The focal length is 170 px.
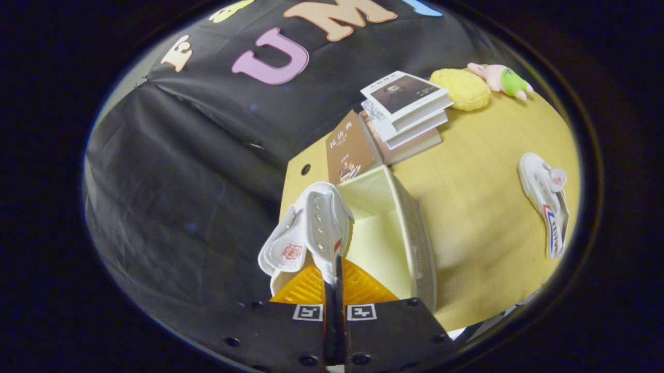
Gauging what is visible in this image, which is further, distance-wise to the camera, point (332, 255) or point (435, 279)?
point (435, 279)

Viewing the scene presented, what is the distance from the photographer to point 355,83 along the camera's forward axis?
0.627 m

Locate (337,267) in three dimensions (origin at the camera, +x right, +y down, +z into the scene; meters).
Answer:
(0.004, 0.069, 0.112)

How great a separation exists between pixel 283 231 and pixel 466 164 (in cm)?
36.5

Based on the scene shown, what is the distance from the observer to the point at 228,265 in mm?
568

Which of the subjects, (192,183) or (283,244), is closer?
(283,244)

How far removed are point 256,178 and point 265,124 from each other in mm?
334

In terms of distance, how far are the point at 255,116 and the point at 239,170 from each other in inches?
13.08

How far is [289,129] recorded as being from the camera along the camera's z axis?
0.840 meters

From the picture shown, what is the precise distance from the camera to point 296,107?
73.9 cm

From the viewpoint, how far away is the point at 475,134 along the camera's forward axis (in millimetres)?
278

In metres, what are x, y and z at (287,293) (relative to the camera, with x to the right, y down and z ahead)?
(-0.029, 0.076, 0.083)

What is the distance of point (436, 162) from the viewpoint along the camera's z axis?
33.0 centimetres

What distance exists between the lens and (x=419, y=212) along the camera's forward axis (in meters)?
0.292

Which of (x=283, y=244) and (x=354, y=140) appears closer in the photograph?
(x=283, y=244)

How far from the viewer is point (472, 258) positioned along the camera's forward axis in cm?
18.7

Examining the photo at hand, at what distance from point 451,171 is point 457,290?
10.60 inches

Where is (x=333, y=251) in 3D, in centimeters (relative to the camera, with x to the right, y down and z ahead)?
(0.1, 5.7, 12.2)

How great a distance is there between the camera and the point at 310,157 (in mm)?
749

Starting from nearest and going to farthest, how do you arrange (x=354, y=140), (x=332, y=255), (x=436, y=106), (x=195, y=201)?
(x=332, y=255)
(x=436, y=106)
(x=354, y=140)
(x=195, y=201)

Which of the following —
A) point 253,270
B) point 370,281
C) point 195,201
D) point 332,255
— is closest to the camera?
point 370,281

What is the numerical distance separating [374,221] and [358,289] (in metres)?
0.273

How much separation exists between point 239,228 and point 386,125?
0.765 m
